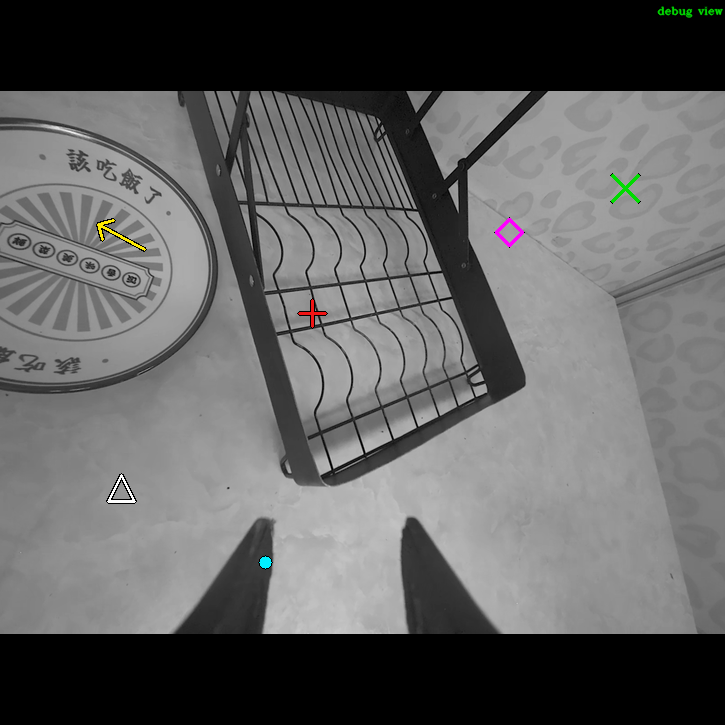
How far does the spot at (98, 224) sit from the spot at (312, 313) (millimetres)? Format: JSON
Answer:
{"answer_mm": 190}
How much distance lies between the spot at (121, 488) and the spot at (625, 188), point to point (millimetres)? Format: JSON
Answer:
{"answer_mm": 844}
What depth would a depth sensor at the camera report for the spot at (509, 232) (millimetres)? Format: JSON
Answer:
{"answer_mm": 608}
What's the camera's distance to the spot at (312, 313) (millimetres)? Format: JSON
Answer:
{"answer_mm": 308}
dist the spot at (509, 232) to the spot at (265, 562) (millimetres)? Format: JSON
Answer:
{"answer_mm": 671}
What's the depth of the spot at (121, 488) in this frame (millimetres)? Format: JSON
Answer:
{"answer_mm": 196}
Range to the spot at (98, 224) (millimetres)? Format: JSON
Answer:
{"answer_mm": 227}
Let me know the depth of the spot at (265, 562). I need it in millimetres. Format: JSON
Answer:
{"answer_mm": 84}
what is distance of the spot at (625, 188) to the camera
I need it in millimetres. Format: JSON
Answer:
{"answer_mm": 595}
